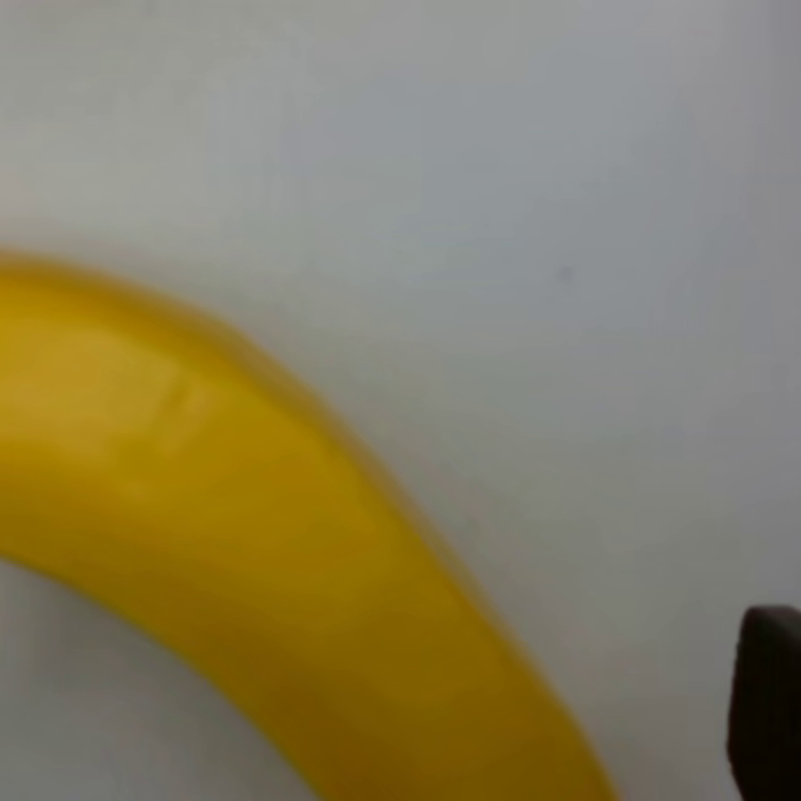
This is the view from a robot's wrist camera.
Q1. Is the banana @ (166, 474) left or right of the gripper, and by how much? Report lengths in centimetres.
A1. left by 2.2

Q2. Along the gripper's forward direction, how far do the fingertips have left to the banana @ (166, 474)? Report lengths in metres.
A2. 0.006

